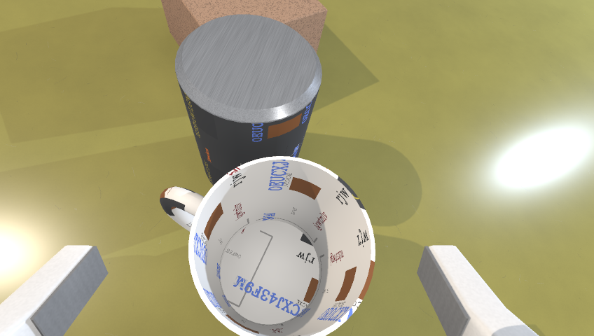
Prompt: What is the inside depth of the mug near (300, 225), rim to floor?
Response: 9cm

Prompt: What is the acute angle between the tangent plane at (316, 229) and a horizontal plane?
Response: 87 degrees

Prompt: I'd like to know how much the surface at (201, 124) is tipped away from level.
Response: 90 degrees

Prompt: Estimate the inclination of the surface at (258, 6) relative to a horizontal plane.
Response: 0 degrees

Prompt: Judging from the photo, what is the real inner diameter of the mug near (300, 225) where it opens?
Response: 7cm

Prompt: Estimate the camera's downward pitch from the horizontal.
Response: 61 degrees

